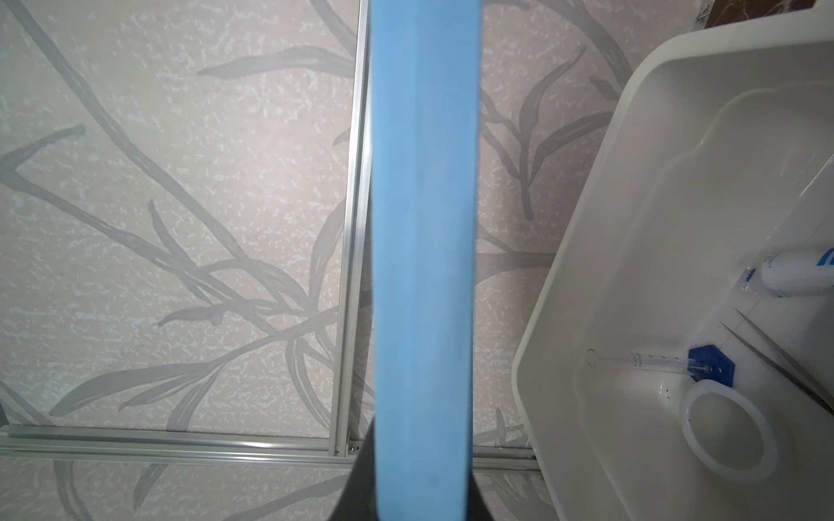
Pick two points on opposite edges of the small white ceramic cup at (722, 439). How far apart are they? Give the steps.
Actual size ≈ 6.7 cm
Edge pixels: (702, 462), (755, 405)
Size in the image = √((755 - 702)² + (462 - 405)²) = 78 px
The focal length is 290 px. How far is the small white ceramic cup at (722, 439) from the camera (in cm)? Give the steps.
Distance = focal length × actual size / size in the image = 290 × 6.7 / 78 = 24.9 cm
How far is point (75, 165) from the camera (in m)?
0.381
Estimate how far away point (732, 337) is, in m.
0.277
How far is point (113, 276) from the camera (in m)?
0.432
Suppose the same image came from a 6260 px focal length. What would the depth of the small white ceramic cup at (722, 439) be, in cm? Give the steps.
Distance = focal length × actual size / size in the image = 6260 × 6.7 / 78 = 537.7 cm
